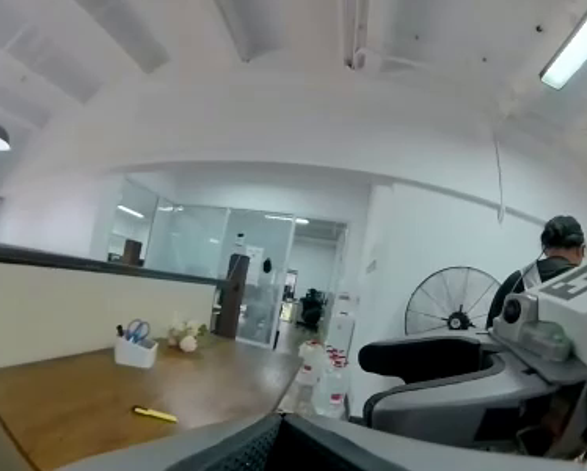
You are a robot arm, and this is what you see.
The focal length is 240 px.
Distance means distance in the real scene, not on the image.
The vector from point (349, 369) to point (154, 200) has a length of 12 ft.
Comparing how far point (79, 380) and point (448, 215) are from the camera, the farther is point (448, 215).
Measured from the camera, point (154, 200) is 12 ft away.
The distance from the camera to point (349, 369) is 6 ft.
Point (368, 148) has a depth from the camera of 7 ft.
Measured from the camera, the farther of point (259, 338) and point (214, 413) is point (259, 338).
